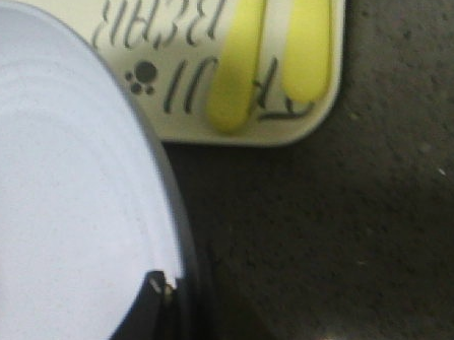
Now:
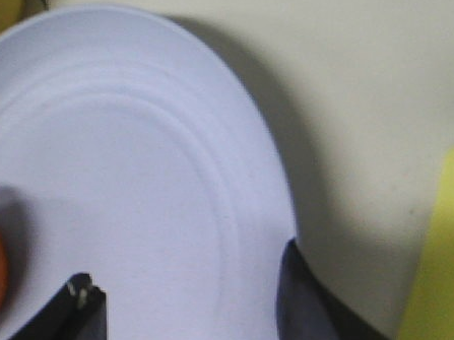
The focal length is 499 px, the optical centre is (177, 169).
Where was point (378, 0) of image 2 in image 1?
out of view
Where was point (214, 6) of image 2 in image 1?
out of view
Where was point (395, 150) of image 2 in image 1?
out of view
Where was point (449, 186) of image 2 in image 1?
out of view
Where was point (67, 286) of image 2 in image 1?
on the gripper
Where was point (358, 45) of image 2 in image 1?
out of view
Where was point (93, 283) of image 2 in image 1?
on the gripper
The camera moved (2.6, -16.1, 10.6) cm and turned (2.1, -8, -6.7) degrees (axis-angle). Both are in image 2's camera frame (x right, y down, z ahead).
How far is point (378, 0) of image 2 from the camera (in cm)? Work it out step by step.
Same point in image 1: out of view, so can't triangulate
Depth by eye ~ 18.4 cm
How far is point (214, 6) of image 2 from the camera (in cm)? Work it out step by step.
Same point in image 1: out of view, so can't triangulate
Depth by eye ~ 21.9 cm
